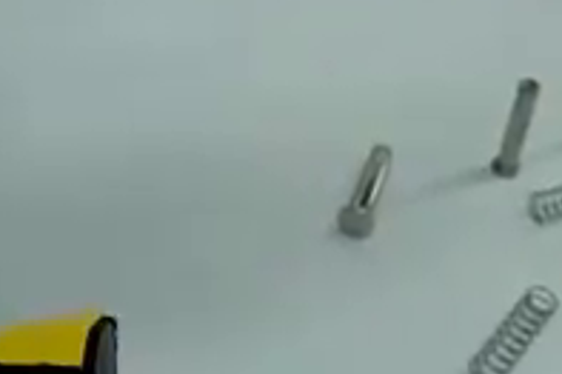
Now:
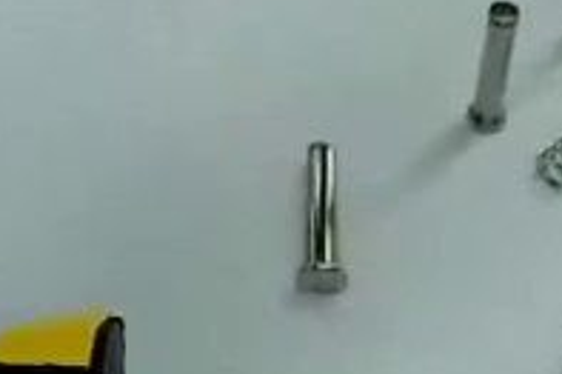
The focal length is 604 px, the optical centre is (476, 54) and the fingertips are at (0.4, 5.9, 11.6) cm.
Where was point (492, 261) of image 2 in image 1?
[475, 252]
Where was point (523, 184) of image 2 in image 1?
[515, 215]
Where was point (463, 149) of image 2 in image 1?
[478, 182]
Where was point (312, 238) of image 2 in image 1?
[359, 195]
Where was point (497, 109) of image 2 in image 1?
[513, 163]
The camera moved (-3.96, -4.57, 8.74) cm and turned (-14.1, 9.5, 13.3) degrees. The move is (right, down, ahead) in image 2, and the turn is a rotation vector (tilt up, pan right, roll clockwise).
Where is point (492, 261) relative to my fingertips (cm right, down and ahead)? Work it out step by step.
Same point in image 1: (475, 252)
Lens distortion: small
Corrected for the turn = (475, 252) rotated by (14.1, -9.5, -13.3) degrees = (404, 105)
Shift in y = 105 - 261 = -156 px
Pixels from centre = 105 - 54 = 51 px
Depth = (focal length × move down - pixels from centre × move ahead) / shift = (604 × (-4.57) - 51 × 8.74) / (-156) = (-2760.28 - 445.74) / (-156) = -3206.02 / (-156) = 20.6 cm
Right of the camera ≈ 0.6 cm
Down from the camera ≈ 7.3 cm
From the fingertips = (right, down, depth) - fingertips = (0.6, 7.3, 20.6) - (0.4, 5.9, 11.6) = (0.2, 1.4, 9.0) cm
Between the fingers? no
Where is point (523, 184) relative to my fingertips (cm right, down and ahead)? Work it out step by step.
Same point in image 1: (515, 215)
Lens distortion: small
Corrected for the turn = (515, 215) rotated by (14.1, -9.5, -13.3) degrees = (433, 62)
Shift in y = 62 - 184 = -122 px
Pixels from centre = 62 - 54 = 8 px
Depth = (focal length × move down - pixels from centre × move ahead) / shift = (604 × (-4.57) - 8 × 8.74) / (-122) = (-2760.28 - 69.92) / (-122) = -2830.2 / (-122) = 23.2 cm
Right of the camera = (x - centre x) × depth / focal length = (523 - 476) × 23.2 / 604 = 1.8 cm
Down from the camera = (y - centre y) × depth / focal length = (184 - 54) × 23.2 / 604 = 5.0 cm
From the fingertips = (right, down, depth) - fingertips = (1.8, 5.0, 23.2) - (0.4, 5.9, 11.6) = (1.4, -0.9, 11.6) cm
Between the fingers? no
